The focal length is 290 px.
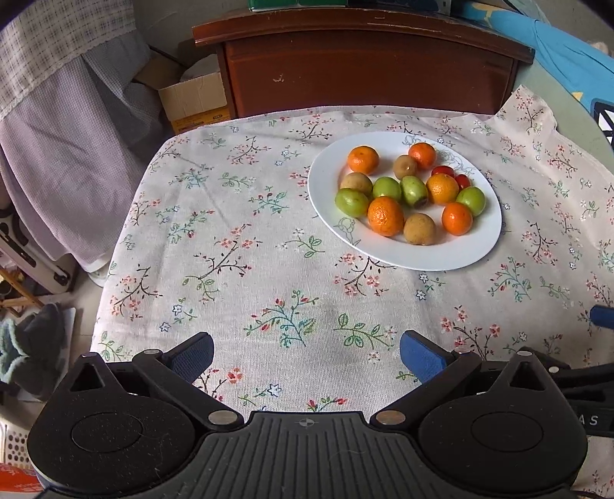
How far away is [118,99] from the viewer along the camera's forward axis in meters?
0.34

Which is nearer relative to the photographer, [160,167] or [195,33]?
[195,33]

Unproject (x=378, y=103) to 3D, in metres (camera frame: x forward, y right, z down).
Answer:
(0.358, 0.101, -0.235)

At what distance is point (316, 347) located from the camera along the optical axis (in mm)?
196

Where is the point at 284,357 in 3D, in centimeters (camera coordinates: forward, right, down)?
(19.3, -1.7, 6.4)

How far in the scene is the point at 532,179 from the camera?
0.29 meters

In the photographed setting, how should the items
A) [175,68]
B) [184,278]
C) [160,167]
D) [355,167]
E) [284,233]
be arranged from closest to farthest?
1. [184,278]
2. [284,233]
3. [355,167]
4. [160,167]
5. [175,68]

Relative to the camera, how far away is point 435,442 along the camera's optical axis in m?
0.05

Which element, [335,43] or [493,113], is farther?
[493,113]

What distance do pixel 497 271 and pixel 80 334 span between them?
2.765 ft

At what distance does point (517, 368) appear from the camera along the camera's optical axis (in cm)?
7.0

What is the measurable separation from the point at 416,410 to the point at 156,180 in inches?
14.16

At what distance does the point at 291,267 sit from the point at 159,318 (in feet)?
0.39

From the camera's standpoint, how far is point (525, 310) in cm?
19.6

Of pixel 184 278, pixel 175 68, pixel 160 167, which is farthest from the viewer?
pixel 175 68

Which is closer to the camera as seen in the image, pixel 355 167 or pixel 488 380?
pixel 488 380

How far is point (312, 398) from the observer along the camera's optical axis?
0.17 metres

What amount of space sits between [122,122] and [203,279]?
38.0 cm

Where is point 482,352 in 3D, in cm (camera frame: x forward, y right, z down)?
(18.1, 13.2, 6.6)

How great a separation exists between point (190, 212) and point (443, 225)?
250 millimetres

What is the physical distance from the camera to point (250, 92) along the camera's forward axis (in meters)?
0.33

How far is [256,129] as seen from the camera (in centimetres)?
35.9

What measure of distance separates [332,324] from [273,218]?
0.12m
